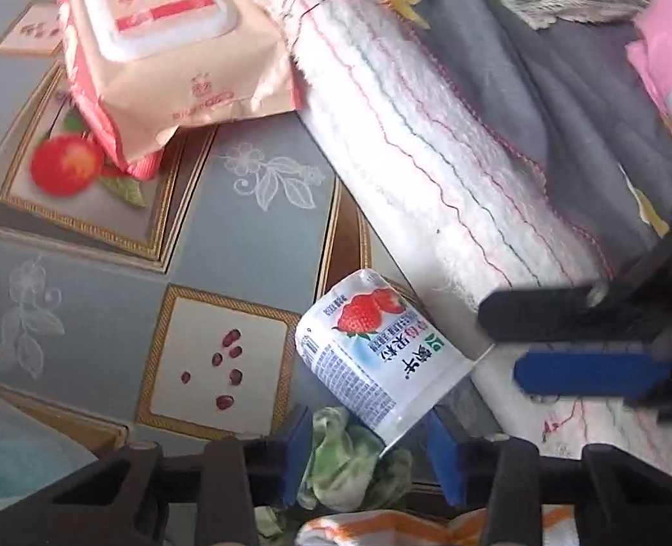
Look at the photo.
Prompt: Camera distance of the point at (48, 343)? Use a full sentence.
Response: The range from the camera to the point at (48, 343) is 0.196 meters.

Prompt: Compare the depth of the point at (519, 82) and the point at (532, 40). Which is farther? Use a full sentence.
Response: Between the point at (519, 82) and the point at (532, 40), the object deeper in the scene is the point at (532, 40).

Prompt: What's the depth of the point at (284, 377) in this frame? Use a full sentence.
Response: In camera coordinates, the point at (284, 377) has a depth of 0.214 meters.

